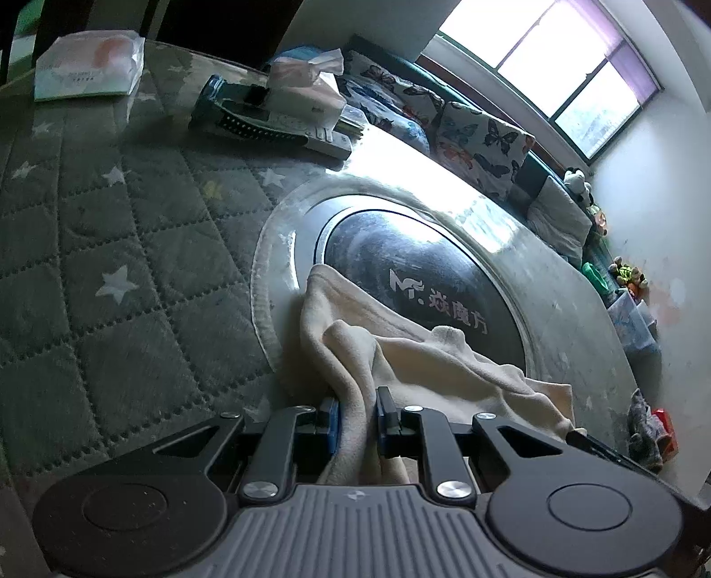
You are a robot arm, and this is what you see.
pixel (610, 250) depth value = 2.15 m
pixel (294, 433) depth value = 0.09 m
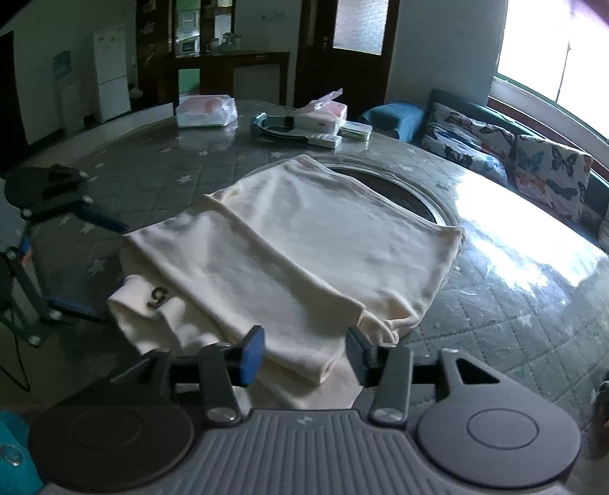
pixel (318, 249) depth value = 0.29 m
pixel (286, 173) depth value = 0.40 m
